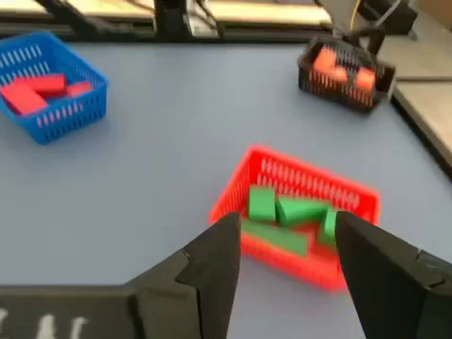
Compute the distance along the gripper's forward axis from the finger tips to the red block at column 25, row 102. Answer in a sentence. Along where the gripper points, the separation between its tips and the red block at column 25, row 102 is 0.267 m.
distance camera the red basket at column 266, row 169
Answer in a sentence. The distance from the camera to the red basket at column 266, row 169 comes out to 0.352 m.
State whether the red block at column 25, row 102 appears left or right of the gripper. Answer in a sentence. The side of the gripper that the red block at column 25, row 102 is on is the left.
Is the gripper pointing at the red basket at column 266, row 169 tightly enough, meaning within 0.05 m? (Y/N) N
